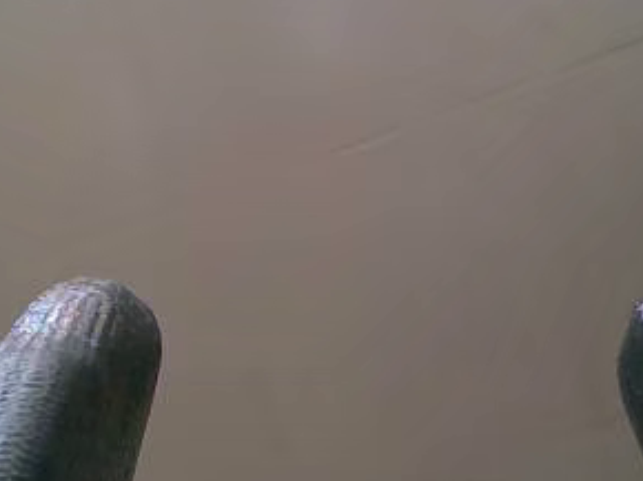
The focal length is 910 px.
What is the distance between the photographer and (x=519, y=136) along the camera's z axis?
466mm

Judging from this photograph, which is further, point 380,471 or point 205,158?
point 380,471

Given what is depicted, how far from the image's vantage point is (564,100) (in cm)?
46.5

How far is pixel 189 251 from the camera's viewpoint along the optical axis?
1.434ft

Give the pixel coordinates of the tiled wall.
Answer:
[284,25]

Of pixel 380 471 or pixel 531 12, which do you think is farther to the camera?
pixel 380 471

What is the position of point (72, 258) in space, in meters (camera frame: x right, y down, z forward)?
(-0.116, 0.008, 0.421)

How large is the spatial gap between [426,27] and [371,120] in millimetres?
51

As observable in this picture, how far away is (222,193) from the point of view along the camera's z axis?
43.0cm

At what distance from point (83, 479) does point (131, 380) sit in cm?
1.8

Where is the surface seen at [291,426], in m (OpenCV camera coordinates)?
(-0.017, 0.103, 0.500)

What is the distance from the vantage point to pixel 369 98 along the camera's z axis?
1.417 feet

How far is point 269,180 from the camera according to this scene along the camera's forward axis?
43.4 centimetres

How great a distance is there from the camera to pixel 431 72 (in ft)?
1.431

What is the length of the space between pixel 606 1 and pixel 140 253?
0.263 meters

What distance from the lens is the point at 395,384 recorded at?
510 mm

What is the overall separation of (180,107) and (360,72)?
0.086m
